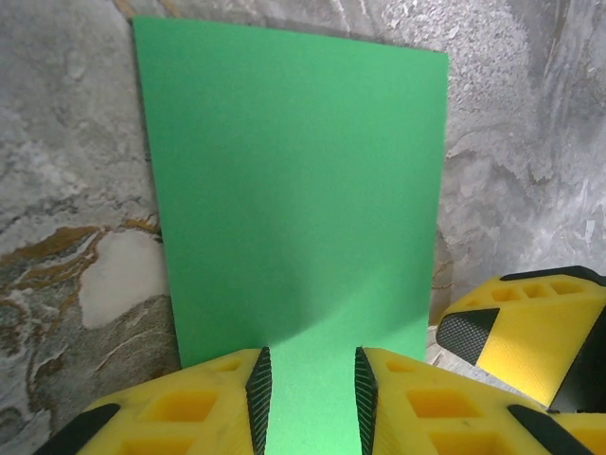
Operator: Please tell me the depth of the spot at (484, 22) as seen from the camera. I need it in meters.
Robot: I'd say 0.125 meters.
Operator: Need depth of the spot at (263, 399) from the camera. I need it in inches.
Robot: About 3.3 inches from the camera.
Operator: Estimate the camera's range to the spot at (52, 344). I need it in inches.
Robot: Its depth is about 2.6 inches.
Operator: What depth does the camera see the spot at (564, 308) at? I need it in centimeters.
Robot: The spot at (564, 308) sits about 14.1 centimeters away.
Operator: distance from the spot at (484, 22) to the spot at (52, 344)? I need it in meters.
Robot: ~0.151 meters
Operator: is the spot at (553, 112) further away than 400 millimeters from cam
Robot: no
